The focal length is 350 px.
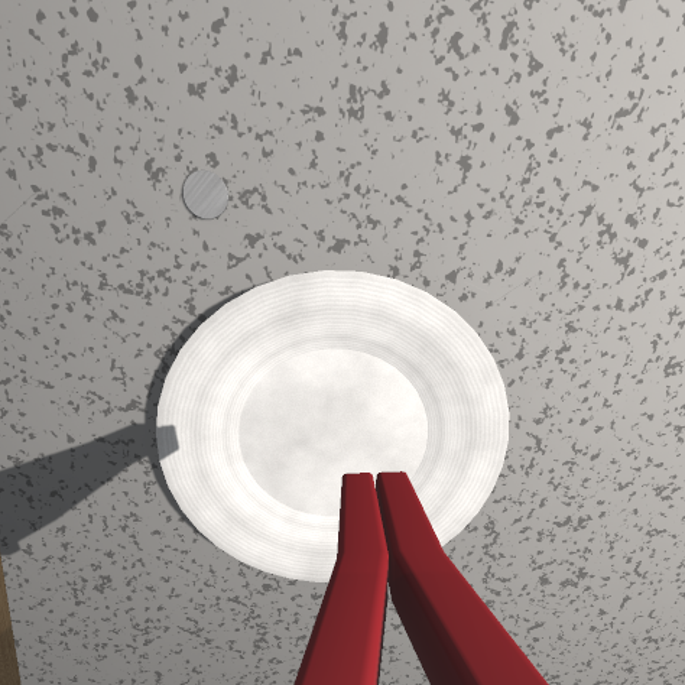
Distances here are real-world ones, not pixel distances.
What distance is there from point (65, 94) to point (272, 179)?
0.103 metres

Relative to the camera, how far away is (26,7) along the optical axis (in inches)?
6.39

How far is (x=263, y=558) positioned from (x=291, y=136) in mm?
256

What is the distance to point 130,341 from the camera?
7.97 inches

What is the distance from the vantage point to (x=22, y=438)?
213 millimetres

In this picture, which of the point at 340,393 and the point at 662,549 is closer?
the point at 340,393

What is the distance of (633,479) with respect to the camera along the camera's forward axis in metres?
0.250

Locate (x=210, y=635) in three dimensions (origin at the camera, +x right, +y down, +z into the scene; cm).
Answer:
(-10.7, 23.7, 26.5)

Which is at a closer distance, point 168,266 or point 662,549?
point 168,266

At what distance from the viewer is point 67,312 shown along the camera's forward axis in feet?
0.643

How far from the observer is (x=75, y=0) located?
16.3 centimetres

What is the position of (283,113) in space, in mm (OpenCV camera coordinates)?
(-29, -112, 180)

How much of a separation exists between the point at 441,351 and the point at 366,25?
162 millimetres

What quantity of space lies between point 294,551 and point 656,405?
0.852ft

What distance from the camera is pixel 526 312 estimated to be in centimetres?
21.4

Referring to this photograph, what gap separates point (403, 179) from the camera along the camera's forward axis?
7.53 inches

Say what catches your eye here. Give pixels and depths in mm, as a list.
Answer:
- coin (205, 194): 184 mm
- plate (327, 414): 218 mm
